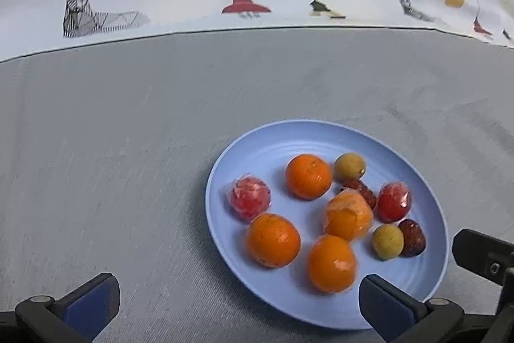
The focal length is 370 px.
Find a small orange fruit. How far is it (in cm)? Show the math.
Pixel: (273, 241)
Edges: (249, 225), (296, 256)
Apparent span = sqrt((296 - 249)^2 + (256 - 225)^2) = 56 px
True span ≈ 3.8 cm
Depth = focal length * true span / apparent span = 370 * 3.8 / 56 = 25.1 cm
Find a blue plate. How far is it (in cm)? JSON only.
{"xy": [262, 153], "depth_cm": 32.2}
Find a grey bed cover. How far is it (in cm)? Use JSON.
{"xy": [8, 182], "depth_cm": 27.6}
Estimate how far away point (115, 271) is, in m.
0.24
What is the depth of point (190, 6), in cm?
50.6
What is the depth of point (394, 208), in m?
0.29
